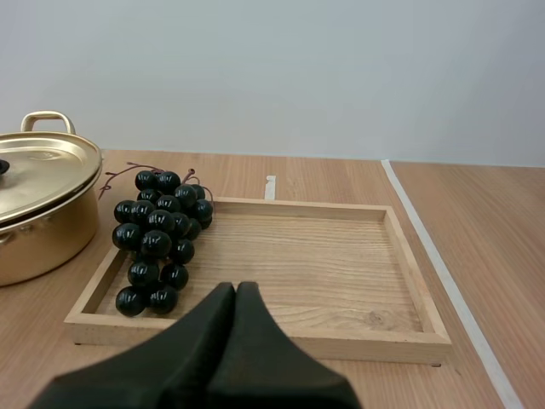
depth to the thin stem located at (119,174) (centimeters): 42.8
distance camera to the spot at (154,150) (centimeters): 48.3
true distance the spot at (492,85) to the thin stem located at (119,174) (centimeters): 48.9
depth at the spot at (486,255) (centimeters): 32.3
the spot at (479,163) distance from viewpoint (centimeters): 47.9
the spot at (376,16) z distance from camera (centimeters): 37.3
